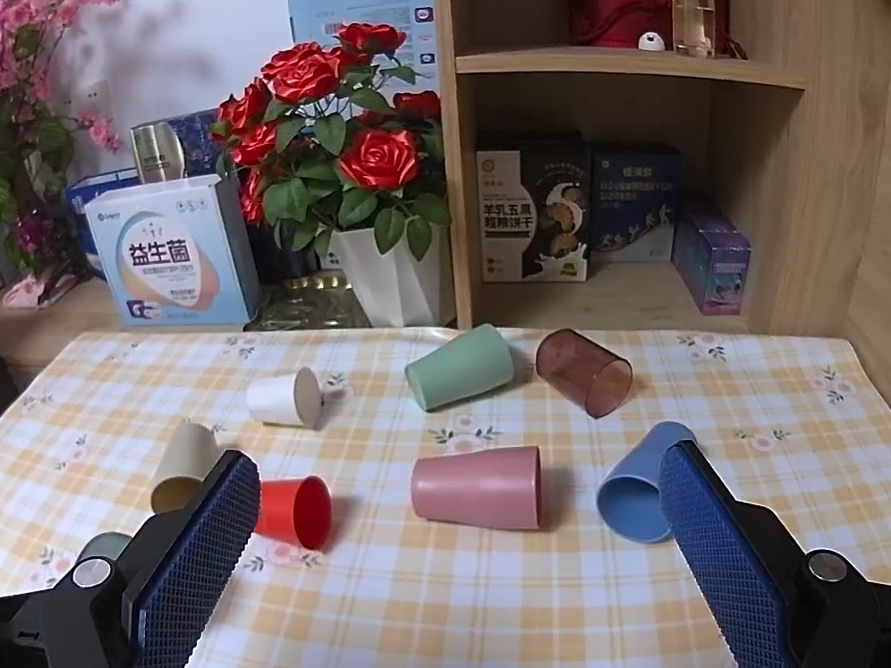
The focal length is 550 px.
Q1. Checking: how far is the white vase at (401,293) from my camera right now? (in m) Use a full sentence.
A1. The camera sees the white vase at (401,293) at a depth of 0.703 meters.

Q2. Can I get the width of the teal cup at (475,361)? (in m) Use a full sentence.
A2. In reality, the teal cup at (475,361) is 0.063 meters wide.

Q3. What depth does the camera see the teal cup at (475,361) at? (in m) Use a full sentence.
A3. The z-distance from the camera to the teal cup at (475,361) is 0.583 meters.

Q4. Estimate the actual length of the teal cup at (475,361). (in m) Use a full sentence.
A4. A ruler laid along the teal cup at (475,361) would read about 0.113 meters.

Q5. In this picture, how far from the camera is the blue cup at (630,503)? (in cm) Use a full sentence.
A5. The camera is separated from the blue cup at (630,503) by 44.8 centimeters.

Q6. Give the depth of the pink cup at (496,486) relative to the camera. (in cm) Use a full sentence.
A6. From the lens, the pink cup at (496,486) is about 42.2 centimeters away.

